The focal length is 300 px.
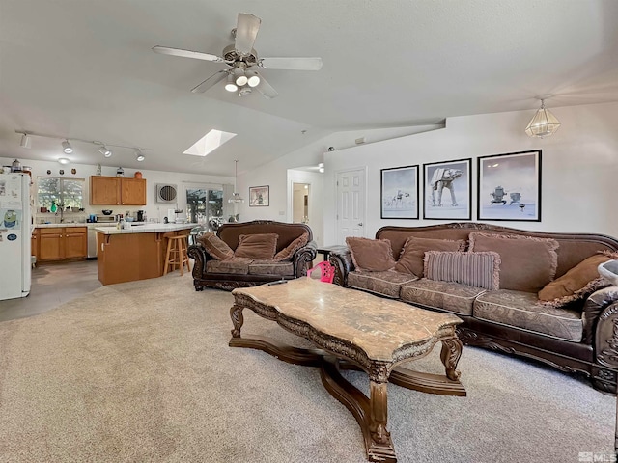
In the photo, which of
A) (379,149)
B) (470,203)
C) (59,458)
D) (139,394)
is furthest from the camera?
(379,149)

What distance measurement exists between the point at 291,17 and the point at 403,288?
2685mm

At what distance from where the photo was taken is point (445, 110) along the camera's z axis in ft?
14.5

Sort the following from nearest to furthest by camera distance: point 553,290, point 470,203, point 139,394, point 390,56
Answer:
point 139,394 < point 553,290 < point 390,56 < point 470,203

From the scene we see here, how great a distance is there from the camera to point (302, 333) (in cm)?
192

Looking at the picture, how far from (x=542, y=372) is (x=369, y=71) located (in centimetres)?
325

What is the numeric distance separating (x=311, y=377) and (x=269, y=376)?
0.96ft

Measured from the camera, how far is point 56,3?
2432 millimetres

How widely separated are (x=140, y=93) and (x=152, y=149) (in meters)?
2.71

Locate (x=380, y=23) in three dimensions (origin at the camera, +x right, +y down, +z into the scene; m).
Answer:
(0.61, -1.76, 2.52)

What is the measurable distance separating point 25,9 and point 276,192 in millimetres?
6139

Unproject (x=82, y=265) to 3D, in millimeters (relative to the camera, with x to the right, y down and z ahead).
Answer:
(-5014, 759, 6617)

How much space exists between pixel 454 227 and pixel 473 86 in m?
1.68

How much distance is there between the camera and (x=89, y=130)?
5414 mm

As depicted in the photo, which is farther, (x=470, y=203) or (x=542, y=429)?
(x=470, y=203)

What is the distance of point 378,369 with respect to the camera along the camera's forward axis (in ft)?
4.70

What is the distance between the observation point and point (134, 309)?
3574 millimetres

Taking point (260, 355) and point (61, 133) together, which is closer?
point (260, 355)

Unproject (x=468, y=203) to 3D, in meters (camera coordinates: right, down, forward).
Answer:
(2.51, -0.45, 4.69)

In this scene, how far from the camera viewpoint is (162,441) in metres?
1.50

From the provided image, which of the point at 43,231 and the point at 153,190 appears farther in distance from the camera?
the point at 153,190

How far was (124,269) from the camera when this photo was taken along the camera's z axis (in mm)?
4961

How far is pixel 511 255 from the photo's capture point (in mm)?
2883
